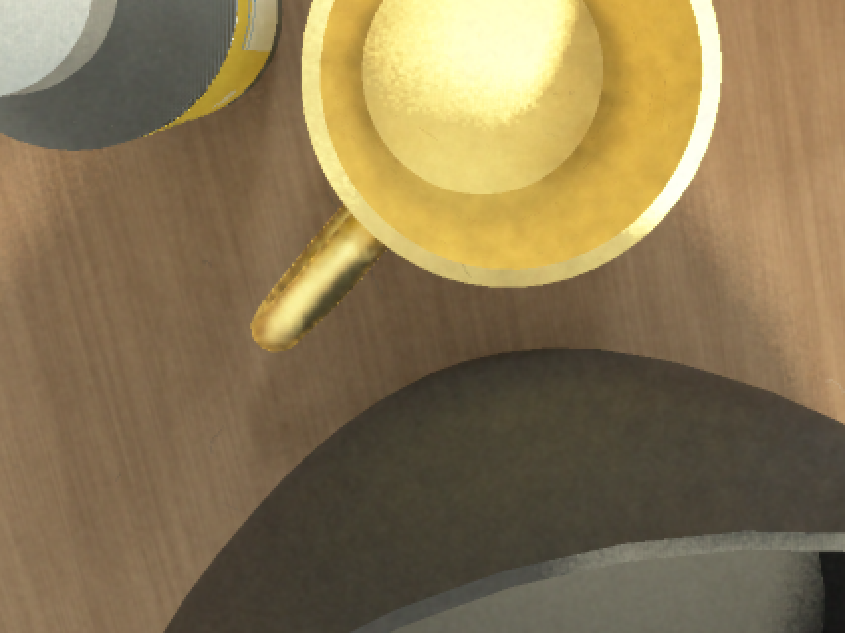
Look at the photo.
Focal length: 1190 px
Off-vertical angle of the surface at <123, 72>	22°
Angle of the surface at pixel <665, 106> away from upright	5°
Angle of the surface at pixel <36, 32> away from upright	90°
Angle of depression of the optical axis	78°
